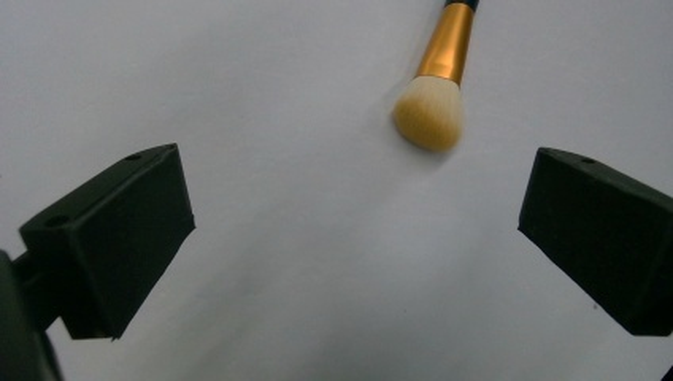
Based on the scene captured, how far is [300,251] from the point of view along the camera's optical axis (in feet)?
0.507

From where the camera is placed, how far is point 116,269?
2.50 inches

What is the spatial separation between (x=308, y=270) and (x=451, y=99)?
4.00 inches

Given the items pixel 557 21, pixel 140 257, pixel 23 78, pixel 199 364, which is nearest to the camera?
pixel 140 257

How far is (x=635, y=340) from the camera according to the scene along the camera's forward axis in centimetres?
15.8

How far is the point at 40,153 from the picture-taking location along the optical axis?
15.4 cm

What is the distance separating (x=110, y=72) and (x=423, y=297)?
0.183m

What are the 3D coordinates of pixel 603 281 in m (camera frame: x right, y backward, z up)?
(0.056, -0.071, -0.019)

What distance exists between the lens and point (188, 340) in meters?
0.142

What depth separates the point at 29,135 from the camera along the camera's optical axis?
156 millimetres

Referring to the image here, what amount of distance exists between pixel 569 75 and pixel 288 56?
15.3cm

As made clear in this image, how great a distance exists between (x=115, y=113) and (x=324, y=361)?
14.8 centimetres

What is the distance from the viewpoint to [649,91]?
0.188m

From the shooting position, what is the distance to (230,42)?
0.175 meters

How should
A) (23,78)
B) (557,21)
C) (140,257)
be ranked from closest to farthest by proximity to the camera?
(140,257), (23,78), (557,21)

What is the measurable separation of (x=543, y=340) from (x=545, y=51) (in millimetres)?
151

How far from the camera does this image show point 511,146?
0.574 ft

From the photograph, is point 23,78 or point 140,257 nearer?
point 140,257

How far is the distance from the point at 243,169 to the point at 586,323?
0.572 ft

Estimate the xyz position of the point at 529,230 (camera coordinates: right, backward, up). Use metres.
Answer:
(0.052, -0.092, -0.011)

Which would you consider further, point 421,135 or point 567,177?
point 421,135

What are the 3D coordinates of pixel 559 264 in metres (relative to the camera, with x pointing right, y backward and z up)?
(0.054, -0.082, -0.018)
